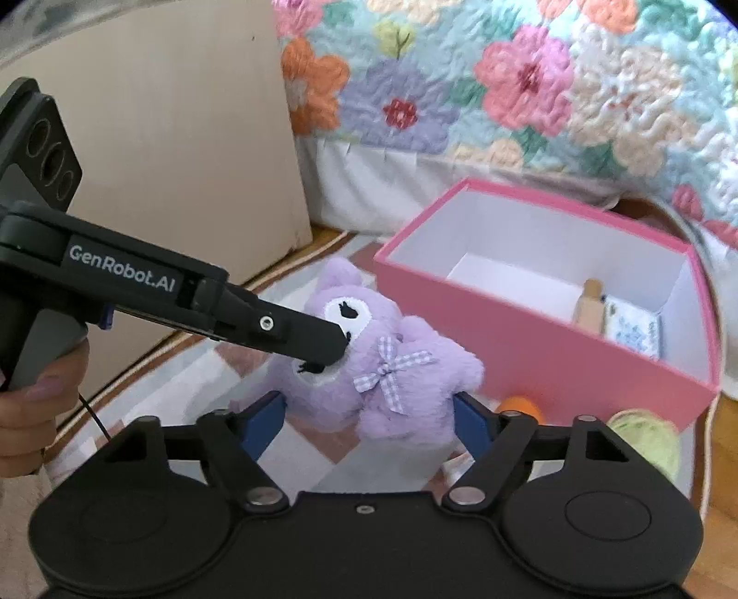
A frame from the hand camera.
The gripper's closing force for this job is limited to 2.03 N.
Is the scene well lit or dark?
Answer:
It is well lit, with soft, even light.
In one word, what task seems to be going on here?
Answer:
Tidying
Checking: how far is the surface at (337, 54) from my camera right now? Answer in a sentence.
Answer:
I'd say 356 millimetres.
Tell me the distance between the flowered quilt at (531, 92) and the surface at (362, 174). Tell me briefly.
Answer:
Roughly 260 millimetres.
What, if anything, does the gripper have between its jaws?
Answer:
It is holding a fluffy purple stuffed toy.
Along the optical axis, what's the offset from the surface at (283, 483) to the flowered quilt at (531, 92)? Tell me briefly.
Answer:
Around 75 millimetres, I think.
Let me know the depth of the surface at (401, 381). Answer in a sentence.
Answer:
Its depth is about 132 millimetres.
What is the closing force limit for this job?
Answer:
2.03 N
